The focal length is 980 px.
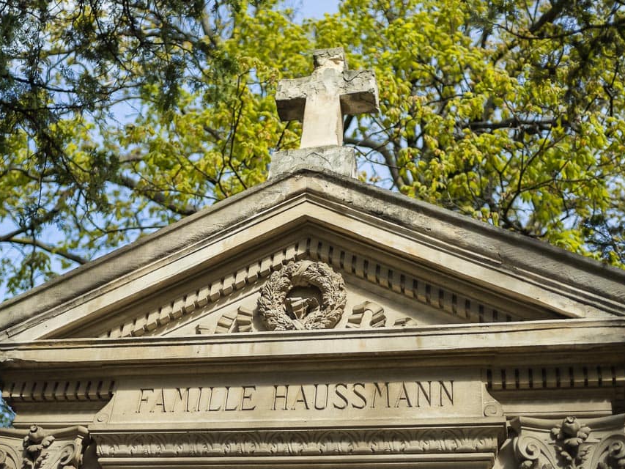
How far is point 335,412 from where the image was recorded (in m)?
6.65

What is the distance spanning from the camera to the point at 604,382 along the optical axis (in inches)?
251

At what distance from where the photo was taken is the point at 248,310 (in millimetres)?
7320

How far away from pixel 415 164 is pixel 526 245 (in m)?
6.95

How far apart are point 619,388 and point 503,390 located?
753 mm

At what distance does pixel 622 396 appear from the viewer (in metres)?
6.45

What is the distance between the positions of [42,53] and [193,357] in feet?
10.6

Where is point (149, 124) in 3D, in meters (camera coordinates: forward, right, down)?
(15.63, -2.61, -1.75)

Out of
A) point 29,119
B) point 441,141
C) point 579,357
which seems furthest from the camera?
point 441,141

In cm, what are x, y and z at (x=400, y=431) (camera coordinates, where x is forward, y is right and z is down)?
(647, 58, 130)

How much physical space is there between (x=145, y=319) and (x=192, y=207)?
24.0ft

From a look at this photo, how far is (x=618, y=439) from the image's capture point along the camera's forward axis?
241 inches

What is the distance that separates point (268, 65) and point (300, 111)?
751 cm

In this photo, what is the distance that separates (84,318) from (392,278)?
7.65ft

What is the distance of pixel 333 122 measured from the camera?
825 cm

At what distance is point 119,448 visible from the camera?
6.89 metres

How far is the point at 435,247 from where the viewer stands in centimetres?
695

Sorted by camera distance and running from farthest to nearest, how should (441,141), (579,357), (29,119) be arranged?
(441,141)
(29,119)
(579,357)

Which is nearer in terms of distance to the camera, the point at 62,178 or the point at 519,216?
the point at 62,178

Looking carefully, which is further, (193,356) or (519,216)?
(519,216)

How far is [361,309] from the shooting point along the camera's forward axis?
708 centimetres

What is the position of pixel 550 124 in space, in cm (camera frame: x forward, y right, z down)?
(1418, 346, -159)

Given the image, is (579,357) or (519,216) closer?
(579,357)
